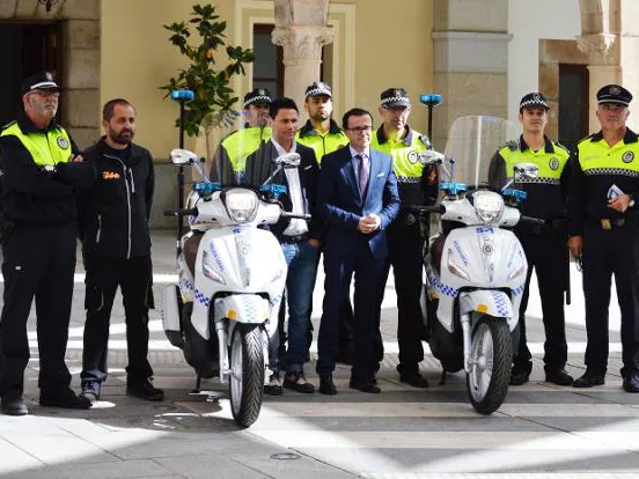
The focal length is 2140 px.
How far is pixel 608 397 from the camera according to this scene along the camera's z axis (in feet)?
40.6

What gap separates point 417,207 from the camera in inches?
497

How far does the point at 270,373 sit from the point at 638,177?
263cm

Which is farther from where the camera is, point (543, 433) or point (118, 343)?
point (118, 343)

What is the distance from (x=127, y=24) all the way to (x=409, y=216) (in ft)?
43.7

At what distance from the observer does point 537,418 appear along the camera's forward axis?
11432 millimetres

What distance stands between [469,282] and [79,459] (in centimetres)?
303

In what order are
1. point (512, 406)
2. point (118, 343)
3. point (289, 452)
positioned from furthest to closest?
point (118, 343) > point (512, 406) > point (289, 452)

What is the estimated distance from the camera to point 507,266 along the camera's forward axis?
11.9 meters

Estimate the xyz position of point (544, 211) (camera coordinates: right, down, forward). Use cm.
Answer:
(136, -17, 1294)

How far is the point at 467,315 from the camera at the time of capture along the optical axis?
11.9 metres

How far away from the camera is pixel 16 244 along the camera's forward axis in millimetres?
11265

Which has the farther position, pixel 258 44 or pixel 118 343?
pixel 258 44

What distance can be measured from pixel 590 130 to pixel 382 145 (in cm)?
1134

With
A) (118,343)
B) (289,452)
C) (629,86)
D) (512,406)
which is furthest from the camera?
(629,86)

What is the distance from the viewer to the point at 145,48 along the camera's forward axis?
25.7m

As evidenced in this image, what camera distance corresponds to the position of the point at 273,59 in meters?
26.9

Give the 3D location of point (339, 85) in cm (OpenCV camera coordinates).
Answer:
(26, -195, 2696)

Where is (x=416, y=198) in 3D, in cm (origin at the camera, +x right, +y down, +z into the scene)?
(59, -25, 1309)

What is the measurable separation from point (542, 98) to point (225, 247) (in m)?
2.71

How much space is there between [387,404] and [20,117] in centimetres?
258

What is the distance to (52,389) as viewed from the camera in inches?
451

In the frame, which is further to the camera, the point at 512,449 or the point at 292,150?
the point at 292,150
